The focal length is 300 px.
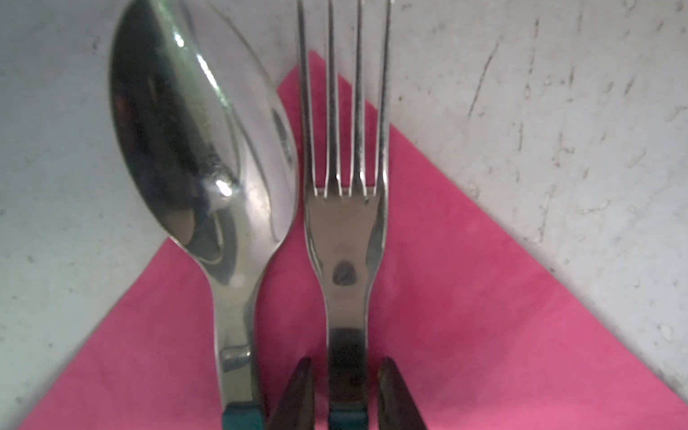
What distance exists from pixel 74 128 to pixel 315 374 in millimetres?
97

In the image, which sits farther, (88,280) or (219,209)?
(88,280)

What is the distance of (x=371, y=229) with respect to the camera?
86 millimetres

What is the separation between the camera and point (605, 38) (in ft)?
0.273

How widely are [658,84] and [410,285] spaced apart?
91 millimetres

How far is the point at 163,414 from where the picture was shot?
0.318ft

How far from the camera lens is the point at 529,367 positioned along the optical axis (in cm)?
9.7

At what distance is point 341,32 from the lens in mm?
82

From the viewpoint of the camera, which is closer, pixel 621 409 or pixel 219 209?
pixel 219 209

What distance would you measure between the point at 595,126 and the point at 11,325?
18.6 cm

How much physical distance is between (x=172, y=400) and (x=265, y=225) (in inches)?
2.48

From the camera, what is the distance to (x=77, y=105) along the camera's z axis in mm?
85

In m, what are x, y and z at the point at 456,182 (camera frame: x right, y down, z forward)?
(0.034, -0.009, 0.090)

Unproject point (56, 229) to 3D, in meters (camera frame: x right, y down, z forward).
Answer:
(-0.085, 0.004, 0.091)

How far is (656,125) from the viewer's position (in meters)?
0.088

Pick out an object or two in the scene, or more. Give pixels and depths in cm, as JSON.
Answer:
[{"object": "spoon", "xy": [200, 134], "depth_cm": 6.5}, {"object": "fork", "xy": [347, 227], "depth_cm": 8.5}]

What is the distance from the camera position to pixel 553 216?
9.2 cm
